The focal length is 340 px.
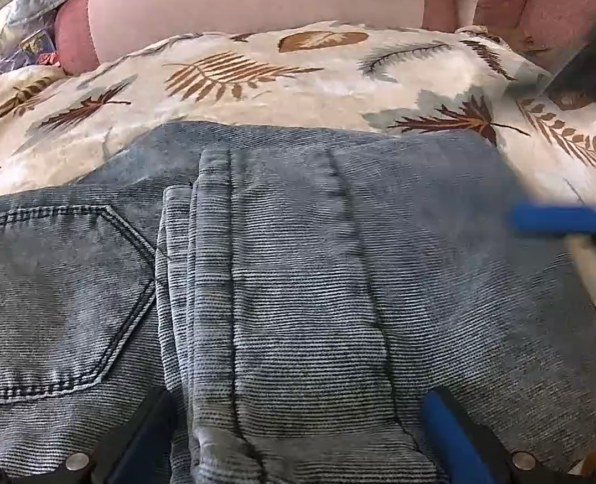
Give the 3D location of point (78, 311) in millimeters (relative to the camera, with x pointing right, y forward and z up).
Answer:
(-92, 119, -25)

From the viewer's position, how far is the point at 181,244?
0.136m

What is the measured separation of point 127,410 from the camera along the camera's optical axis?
0.312 ft

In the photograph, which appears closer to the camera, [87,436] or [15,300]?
[87,436]

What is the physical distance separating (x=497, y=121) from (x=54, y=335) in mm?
348

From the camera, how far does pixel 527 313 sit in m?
0.119

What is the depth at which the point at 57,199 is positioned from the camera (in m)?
0.154

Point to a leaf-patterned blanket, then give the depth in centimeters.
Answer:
[274,68], 32.2 centimeters

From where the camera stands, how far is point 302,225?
0.143 m

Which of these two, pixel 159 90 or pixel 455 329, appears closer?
pixel 455 329

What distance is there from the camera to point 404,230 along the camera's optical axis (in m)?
0.147

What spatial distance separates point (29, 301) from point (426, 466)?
0.166 m

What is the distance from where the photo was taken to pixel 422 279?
0.131 metres

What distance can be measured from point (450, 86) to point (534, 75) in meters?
0.259

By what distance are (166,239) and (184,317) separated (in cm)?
4.1

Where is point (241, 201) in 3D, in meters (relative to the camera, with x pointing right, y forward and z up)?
(-0.025, 0.149, 0.018)

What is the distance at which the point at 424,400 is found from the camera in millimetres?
97
